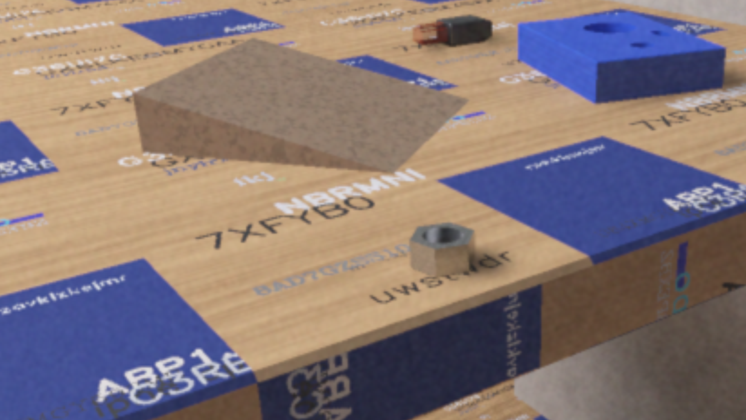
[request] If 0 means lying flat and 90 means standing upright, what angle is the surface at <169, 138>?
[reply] Approximately 90 degrees
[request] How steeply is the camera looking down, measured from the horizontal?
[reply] Approximately 22 degrees
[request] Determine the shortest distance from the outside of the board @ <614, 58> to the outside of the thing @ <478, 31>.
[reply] Approximately 4.0 cm
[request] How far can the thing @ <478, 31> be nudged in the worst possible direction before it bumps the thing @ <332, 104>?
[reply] Approximately 8.3 cm
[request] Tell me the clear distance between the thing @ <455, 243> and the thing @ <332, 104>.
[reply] Approximately 6.7 cm
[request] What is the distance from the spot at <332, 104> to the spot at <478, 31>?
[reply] Approximately 15.3 cm
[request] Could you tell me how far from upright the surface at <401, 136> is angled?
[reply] Approximately 77 degrees
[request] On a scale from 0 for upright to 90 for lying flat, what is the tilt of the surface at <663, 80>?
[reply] Approximately 0 degrees
